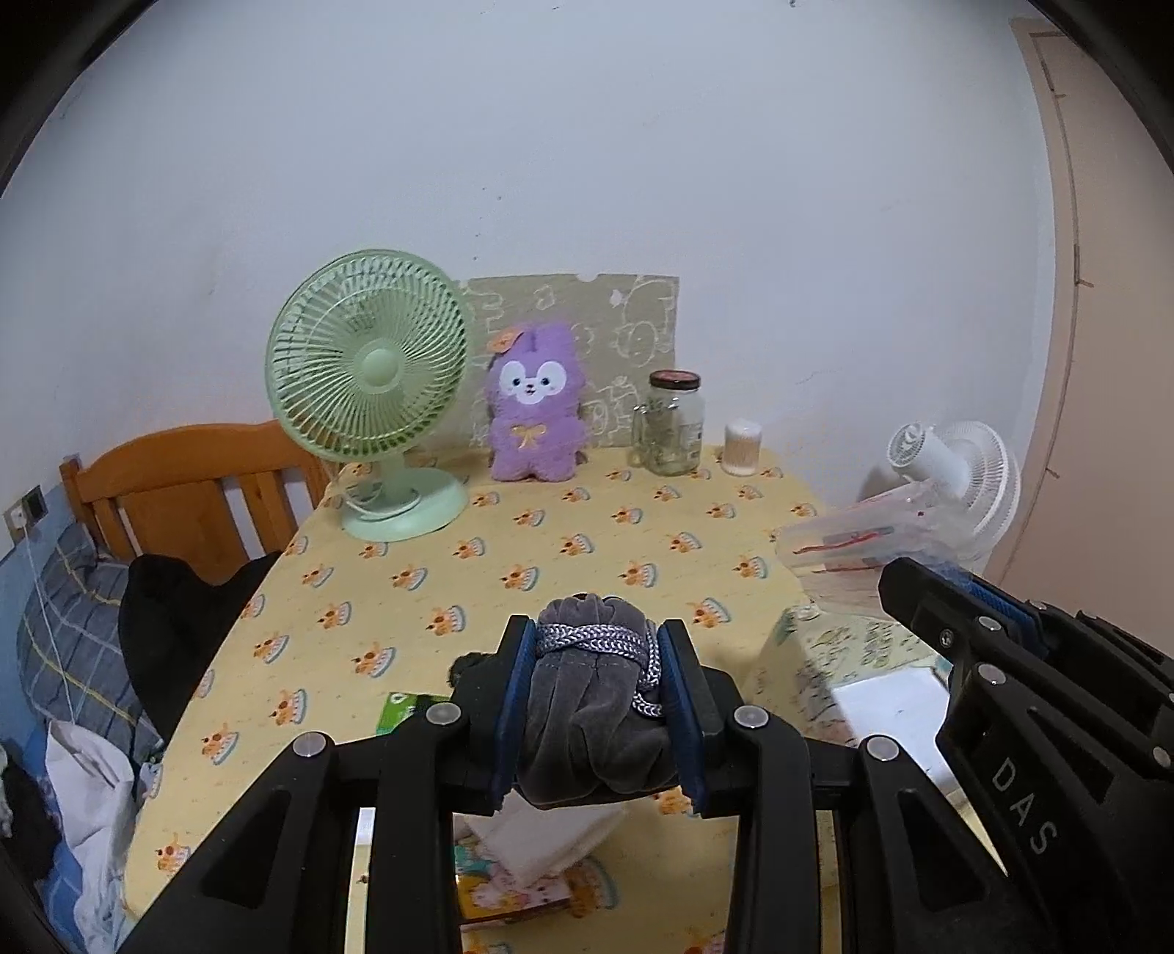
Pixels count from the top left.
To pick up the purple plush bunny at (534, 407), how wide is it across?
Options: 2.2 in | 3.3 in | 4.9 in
4.9 in
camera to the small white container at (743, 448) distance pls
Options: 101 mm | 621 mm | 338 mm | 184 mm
621 mm
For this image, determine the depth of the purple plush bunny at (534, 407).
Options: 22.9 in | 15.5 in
22.9 in
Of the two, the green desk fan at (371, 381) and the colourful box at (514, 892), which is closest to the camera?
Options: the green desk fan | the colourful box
the colourful box
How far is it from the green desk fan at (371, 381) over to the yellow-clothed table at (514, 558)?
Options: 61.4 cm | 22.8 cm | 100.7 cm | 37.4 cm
22.8 cm
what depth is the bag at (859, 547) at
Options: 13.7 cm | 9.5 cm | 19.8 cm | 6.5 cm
13.7 cm
